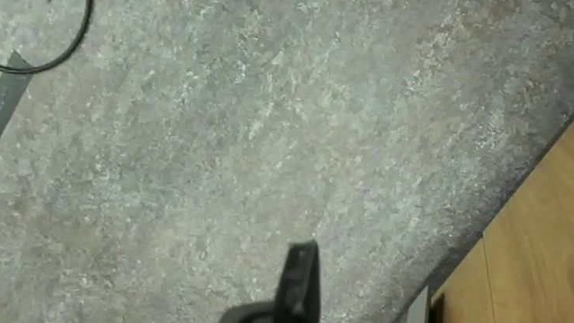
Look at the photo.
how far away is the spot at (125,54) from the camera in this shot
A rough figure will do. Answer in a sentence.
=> The spot at (125,54) is at a depth of 977 millimetres.
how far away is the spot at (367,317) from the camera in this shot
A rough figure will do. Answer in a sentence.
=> The spot at (367,317) is at a depth of 932 millimetres.
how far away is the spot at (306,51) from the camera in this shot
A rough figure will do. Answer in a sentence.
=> The spot at (306,51) is at a depth of 888 millimetres.
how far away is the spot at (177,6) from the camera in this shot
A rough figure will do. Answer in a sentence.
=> The spot at (177,6) is at a depth of 937 millimetres.
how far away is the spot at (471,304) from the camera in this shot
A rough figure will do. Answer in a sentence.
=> The spot at (471,304) is at a depth of 594 millimetres.
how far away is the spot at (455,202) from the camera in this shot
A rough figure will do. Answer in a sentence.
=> The spot at (455,202) is at a depth of 856 millimetres.
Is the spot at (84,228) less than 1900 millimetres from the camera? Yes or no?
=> yes
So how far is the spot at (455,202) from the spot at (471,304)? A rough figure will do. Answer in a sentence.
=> A string stretched from the spot at (455,202) to the spot at (471,304) would measure 284 millimetres.
